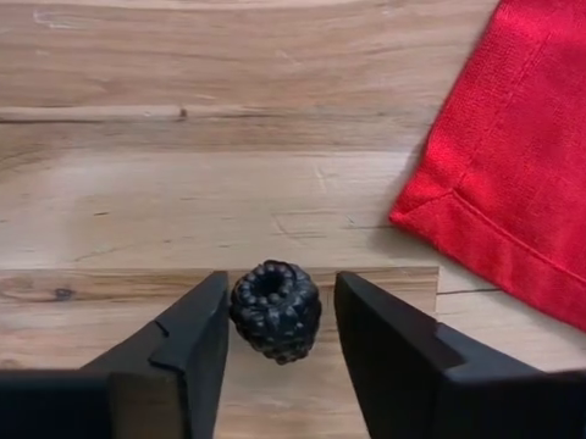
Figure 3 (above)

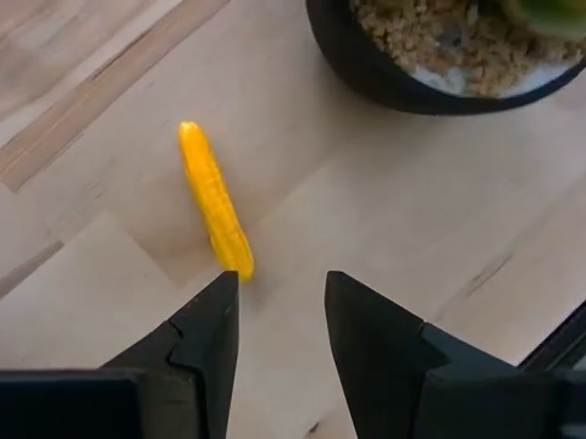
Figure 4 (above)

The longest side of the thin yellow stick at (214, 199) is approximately 6.8 centimeters.
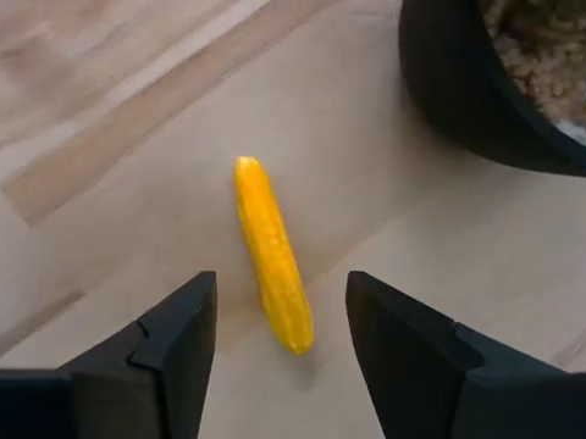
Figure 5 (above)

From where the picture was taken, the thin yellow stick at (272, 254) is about 12.8 centimeters away.
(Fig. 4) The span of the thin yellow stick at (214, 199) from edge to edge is 1.4 centimeters.
